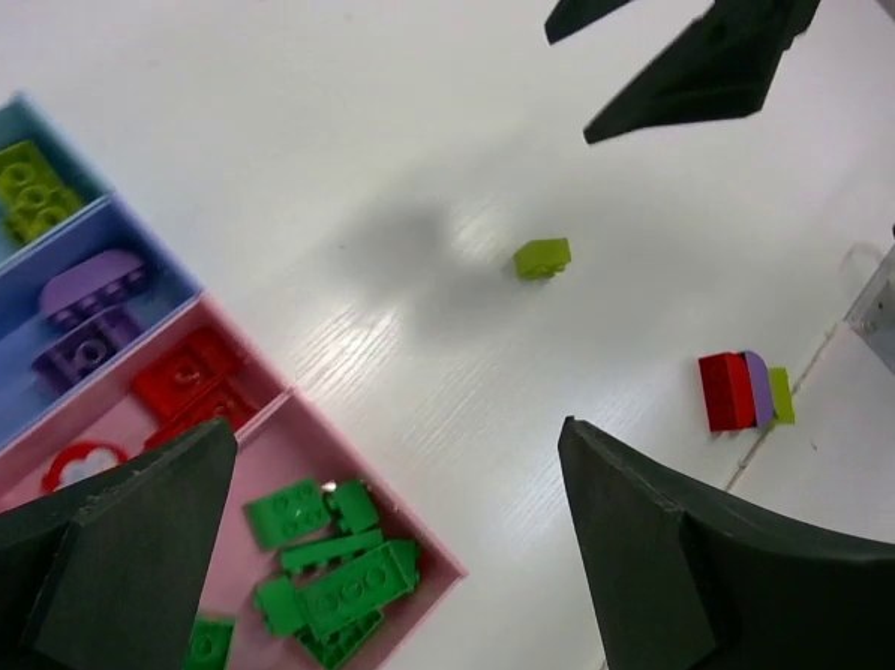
tool tip to the purple lego seen at (101,284), distance please
Use centimeters. Leave out the unit.
Answer:
28.2
Along the approach vector, what's the offset from the TCP to the yellow-green lego seen at (540,258)? Use centimeters. Leave out the unit.
Answer:
26.0
Looking at the image, how far left or right of the fingertips is the yellow-green lego seen at (540,258)? Use centimeters.
Answer:
9.9 to the right
From fingertips to the pink tray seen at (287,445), what's the distance? Use centimeters. Leave out the unit.
Answer:
26.1
What's the approach distance from the fingertips to the purple brick seen at (756,366)? Use centimeters. Leave out the unit.
Answer:
21.9
